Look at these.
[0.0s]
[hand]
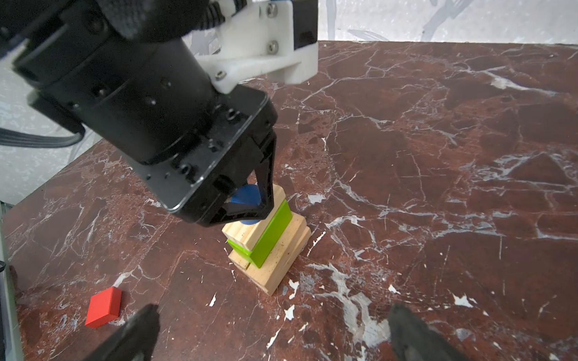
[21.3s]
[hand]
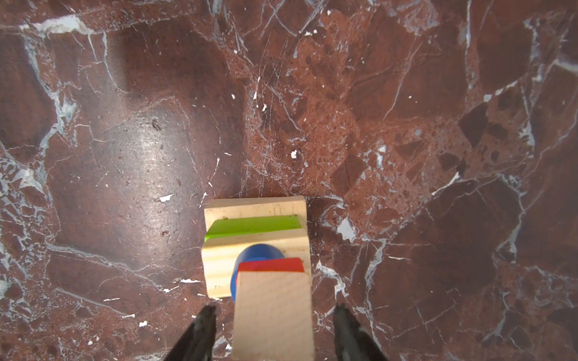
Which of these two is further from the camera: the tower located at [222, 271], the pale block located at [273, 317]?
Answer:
the tower
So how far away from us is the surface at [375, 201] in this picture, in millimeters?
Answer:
about 206 mm
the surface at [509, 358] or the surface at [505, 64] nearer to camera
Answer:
the surface at [505, 64]
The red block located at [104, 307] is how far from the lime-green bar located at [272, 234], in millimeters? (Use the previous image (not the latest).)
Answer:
about 210 mm
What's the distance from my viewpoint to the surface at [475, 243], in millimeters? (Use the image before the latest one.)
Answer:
about 222 mm
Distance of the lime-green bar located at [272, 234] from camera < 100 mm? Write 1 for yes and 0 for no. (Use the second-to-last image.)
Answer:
0
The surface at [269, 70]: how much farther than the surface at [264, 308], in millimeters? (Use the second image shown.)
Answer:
about 93 mm
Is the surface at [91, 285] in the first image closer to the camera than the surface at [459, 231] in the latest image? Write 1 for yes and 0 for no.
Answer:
0
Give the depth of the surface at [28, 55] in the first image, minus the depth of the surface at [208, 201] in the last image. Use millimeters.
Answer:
-128 mm
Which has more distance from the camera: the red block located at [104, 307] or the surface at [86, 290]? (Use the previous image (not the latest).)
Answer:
the surface at [86, 290]
